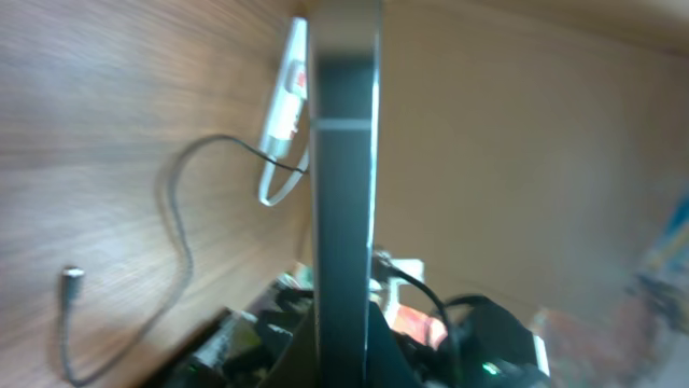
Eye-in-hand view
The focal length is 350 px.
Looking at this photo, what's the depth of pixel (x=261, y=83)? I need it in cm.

47.1 centimetres.

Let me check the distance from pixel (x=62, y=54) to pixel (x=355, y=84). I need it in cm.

Somewhere around 27.0 centimetres.

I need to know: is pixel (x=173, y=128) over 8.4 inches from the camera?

yes

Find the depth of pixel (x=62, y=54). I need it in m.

It's about 0.227 metres away.

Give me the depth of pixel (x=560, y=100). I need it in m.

Approximately 0.773 metres.

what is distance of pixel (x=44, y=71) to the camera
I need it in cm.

The depth is 22.1 centimetres.

